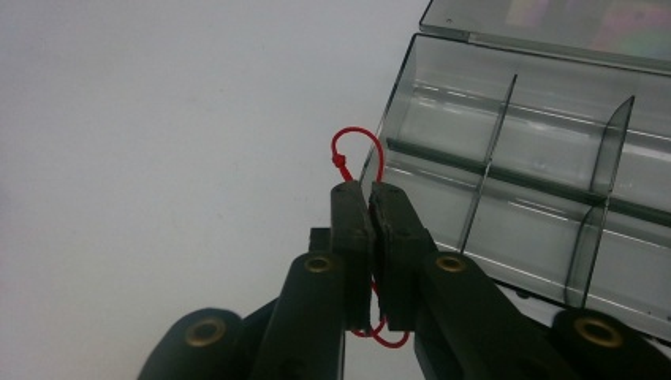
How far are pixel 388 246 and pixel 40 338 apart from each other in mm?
310

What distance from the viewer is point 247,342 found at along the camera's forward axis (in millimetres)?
59

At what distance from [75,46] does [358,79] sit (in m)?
0.298

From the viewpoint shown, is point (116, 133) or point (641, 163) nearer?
point (641, 163)

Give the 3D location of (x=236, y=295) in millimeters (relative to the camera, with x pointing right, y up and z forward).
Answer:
(-65, -70, 229)

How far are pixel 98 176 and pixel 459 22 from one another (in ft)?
0.979

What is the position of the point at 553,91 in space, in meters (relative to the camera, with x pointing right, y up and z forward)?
(0.136, 0.061, 0.212)

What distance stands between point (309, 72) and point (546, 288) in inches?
8.39

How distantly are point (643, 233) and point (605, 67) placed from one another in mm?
90

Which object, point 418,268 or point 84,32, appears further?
point 84,32

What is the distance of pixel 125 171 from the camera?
0.922 feet

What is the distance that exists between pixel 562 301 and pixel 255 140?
22.0 centimetres

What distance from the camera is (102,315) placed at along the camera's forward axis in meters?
0.249

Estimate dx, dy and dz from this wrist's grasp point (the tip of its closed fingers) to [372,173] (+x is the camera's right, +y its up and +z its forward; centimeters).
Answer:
(1.6, 1.7, 11.5)

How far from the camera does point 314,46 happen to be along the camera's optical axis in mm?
270

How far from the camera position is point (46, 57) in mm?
348

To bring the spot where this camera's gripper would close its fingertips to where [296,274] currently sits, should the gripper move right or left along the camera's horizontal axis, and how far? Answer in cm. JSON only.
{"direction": "left", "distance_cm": 1.6}

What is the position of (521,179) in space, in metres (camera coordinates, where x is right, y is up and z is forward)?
(0.111, 0.006, 0.204)

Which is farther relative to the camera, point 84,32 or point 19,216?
point 84,32

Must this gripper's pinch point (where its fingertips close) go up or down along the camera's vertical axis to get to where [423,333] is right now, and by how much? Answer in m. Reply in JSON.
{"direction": "down", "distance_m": 0.024}

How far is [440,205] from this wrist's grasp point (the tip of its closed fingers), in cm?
11.5

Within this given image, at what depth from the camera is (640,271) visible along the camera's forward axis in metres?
0.178

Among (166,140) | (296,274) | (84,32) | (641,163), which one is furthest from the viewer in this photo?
(84,32)

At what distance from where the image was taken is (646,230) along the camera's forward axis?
0.595 ft

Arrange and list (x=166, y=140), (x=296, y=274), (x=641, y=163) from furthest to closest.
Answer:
(x=166, y=140) → (x=641, y=163) → (x=296, y=274)

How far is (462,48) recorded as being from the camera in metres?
0.205

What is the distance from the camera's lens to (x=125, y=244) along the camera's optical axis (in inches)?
10.28
